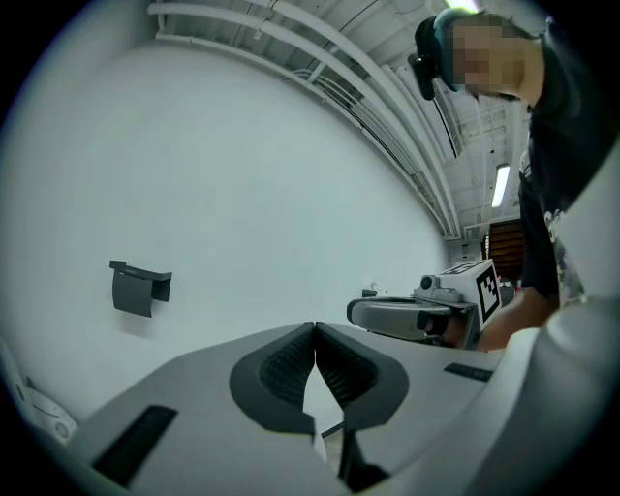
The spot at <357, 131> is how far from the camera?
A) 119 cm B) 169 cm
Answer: A
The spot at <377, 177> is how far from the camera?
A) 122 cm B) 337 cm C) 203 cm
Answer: A
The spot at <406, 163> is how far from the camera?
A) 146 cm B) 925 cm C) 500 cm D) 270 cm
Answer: A
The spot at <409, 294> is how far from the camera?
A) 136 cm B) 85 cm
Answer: A
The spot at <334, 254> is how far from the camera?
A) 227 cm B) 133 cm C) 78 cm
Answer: C
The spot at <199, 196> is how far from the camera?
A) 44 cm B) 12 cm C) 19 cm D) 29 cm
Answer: A
